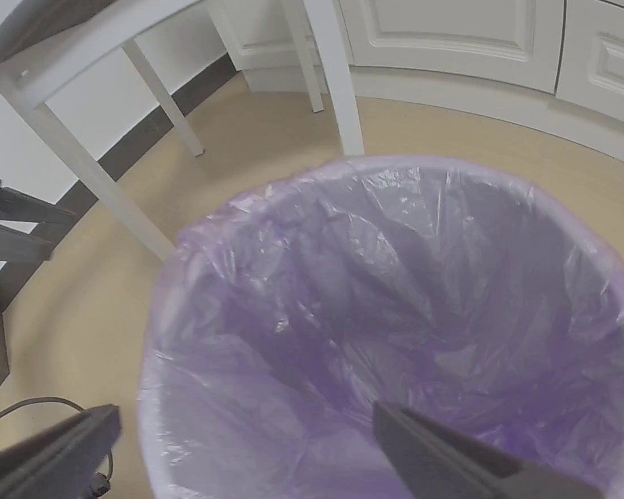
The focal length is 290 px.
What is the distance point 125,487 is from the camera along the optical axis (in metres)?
0.272

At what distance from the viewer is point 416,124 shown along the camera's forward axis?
0.581m

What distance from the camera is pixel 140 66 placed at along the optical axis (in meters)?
0.506

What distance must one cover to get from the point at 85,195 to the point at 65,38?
0.707 meters

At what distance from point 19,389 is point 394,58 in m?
1.079

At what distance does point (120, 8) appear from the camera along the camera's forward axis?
0.591 ft

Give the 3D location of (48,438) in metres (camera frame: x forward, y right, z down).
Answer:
(0.047, -0.065, 0.050)

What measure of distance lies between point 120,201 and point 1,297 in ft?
2.312

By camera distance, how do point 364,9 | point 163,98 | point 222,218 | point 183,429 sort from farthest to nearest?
point 163,98 > point 364,9 > point 222,218 > point 183,429

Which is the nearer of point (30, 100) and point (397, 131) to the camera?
point (30, 100)

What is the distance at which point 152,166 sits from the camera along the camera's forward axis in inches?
29.94

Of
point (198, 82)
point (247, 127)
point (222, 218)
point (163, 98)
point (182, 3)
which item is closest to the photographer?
point (222, 218)

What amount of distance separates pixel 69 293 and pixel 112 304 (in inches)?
7.49

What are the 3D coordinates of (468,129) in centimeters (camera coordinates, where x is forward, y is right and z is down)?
(53.8, 31.1, -22.8)

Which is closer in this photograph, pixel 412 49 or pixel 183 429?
pixel 183 429

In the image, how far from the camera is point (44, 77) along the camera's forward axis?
0.198 meters

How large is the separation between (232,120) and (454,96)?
57.1 cm

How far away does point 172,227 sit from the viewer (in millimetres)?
570

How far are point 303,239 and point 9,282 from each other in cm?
96.2

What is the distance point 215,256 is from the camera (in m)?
0.158

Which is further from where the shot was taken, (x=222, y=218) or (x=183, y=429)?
(x=222, y=218)

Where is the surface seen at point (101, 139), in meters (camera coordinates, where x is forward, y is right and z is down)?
(0.714, -0.622, -0.351)

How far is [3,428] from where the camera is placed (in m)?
0.340
